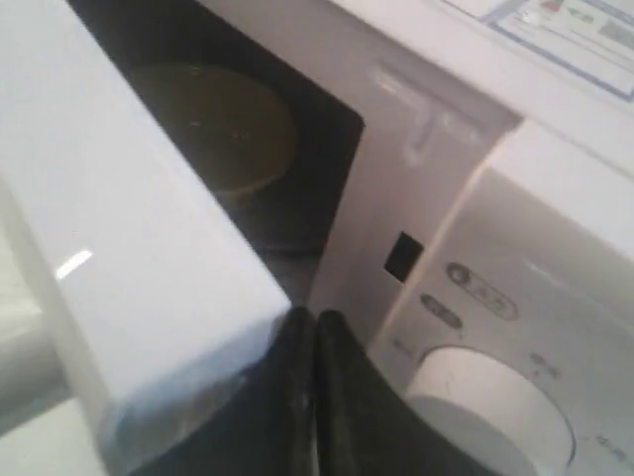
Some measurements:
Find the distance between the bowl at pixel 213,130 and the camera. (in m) Roughly 0.331 m
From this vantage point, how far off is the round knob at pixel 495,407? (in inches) Roughly 5.1 in
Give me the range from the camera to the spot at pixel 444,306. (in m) Roughly 0.134 m
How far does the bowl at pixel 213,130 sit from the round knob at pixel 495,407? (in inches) Roughly 10.1 in
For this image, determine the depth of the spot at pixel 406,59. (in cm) Roughly 13.2 cm
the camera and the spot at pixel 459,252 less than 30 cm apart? Yes
